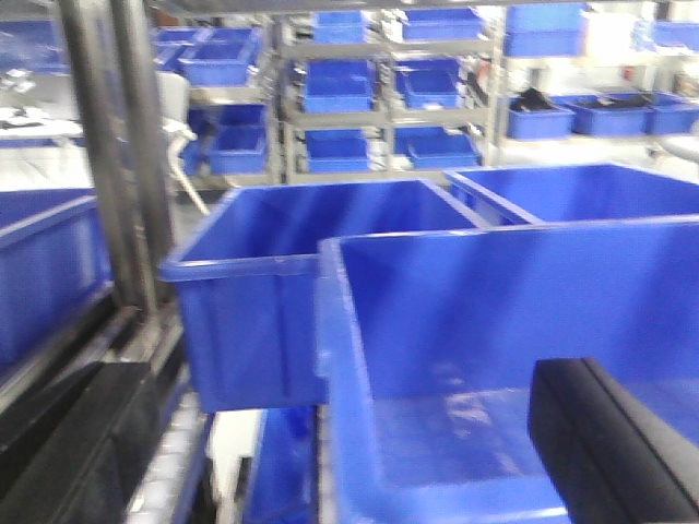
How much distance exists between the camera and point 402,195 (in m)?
0.876

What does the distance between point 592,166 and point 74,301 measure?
0.873 meters

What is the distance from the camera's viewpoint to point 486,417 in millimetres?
513

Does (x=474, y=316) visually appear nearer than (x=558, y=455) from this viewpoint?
No

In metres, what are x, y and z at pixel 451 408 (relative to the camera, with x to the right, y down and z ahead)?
(0.113, 0.169, 0.530)

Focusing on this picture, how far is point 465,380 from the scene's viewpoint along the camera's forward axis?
1.799 ft

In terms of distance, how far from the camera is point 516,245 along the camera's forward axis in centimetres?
50.4

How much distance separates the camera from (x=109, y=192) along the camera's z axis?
2.629ft

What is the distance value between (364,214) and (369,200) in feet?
0.085

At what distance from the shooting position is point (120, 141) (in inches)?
32.69

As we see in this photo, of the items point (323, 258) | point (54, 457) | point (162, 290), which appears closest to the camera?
point (54, 457)

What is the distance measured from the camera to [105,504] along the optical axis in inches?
3.52

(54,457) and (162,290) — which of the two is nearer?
(54,457)

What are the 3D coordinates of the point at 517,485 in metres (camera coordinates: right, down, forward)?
(0.065, 0.090, 0.196)

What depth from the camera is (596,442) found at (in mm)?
92

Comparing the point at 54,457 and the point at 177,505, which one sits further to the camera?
the point at 177,505

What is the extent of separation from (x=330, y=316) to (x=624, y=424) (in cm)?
24.5

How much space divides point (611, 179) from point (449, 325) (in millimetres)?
551

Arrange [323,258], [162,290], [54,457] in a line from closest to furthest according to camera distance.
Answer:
[54,457], [323,258], [162,290]

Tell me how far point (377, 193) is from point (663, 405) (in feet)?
1.642

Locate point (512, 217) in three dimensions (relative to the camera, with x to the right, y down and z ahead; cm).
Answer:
(19.2, -2.1, 58.7)

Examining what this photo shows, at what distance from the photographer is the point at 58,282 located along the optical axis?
797 millimetres

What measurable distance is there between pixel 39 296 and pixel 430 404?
54.8cm
